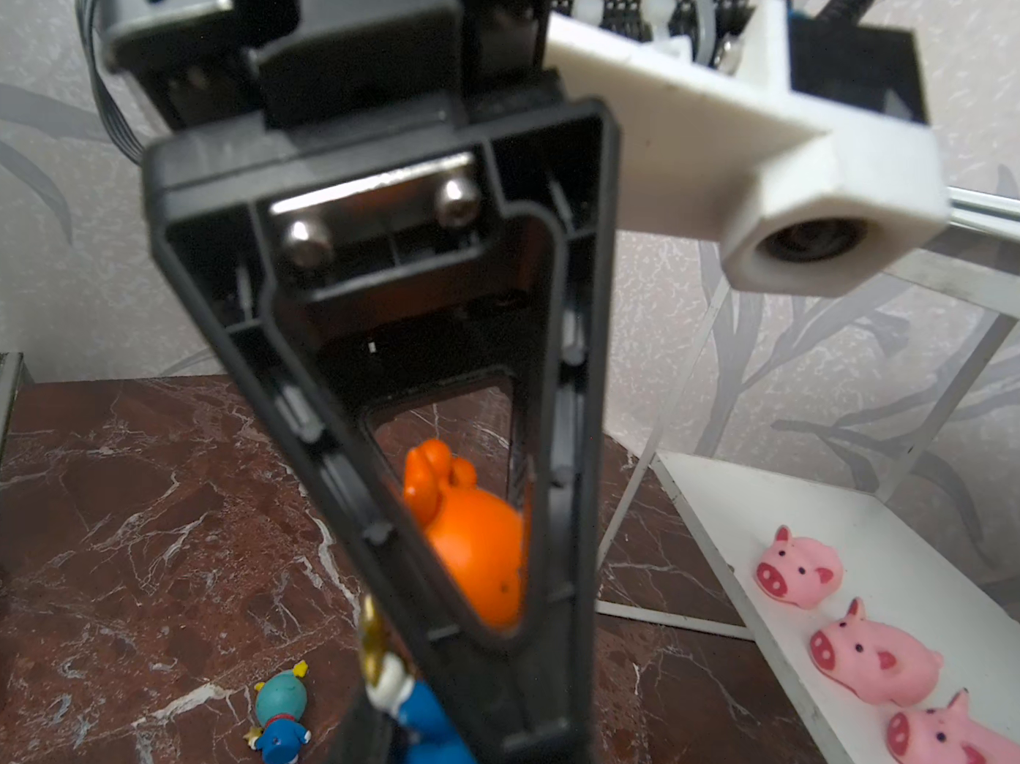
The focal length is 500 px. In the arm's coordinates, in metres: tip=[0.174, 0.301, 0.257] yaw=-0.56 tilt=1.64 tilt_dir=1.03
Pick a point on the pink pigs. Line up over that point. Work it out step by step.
Pink pigs: at (869, 662)
Going straight down, the gripper lands at: (446, 649)
Offset right in the image ~ 0.206 m
Offset up in the image ~ 0.082 m (as if seen from straight overhead; perspective puts the point's pixel below the landing spot)
Image right, in the arm's axes = (cos(yaw), sin(yaw)) = (cos(-0.56), sin(-0.56)) = (0.847, -0.531)
Image up, in the arm's axes = (-sin(yaw), cos(yaw)) = (0.531, 0.847)
Move = offset right * image right + offset up * image up = 0.206 * (0.847, -0.531) + 0.082 * (0.531, 0.847) = (0.218, -0.040) m
Goal = tip + move = (0.174, 0.301) + (0.218, -0.040) = (0.392, 0.261) m
Length of the move = sqrt(0.218**2 + (-0.040)**2) = 0.222 m
Lined up before the move (within 0.02 m)? 0.222 >= 0.02, so no
